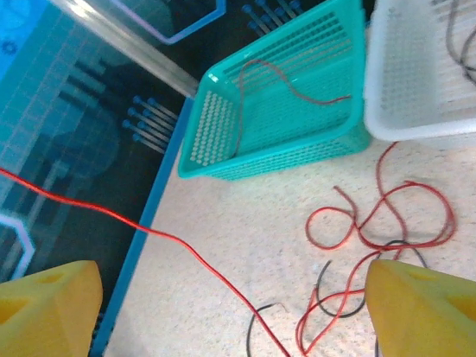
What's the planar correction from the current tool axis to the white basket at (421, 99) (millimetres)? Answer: Right 244 millimetres / down 56 millimetres
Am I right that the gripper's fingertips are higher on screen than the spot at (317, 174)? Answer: No
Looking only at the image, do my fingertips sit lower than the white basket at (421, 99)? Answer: Yes
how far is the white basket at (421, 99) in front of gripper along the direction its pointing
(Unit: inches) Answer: 13.7 inches
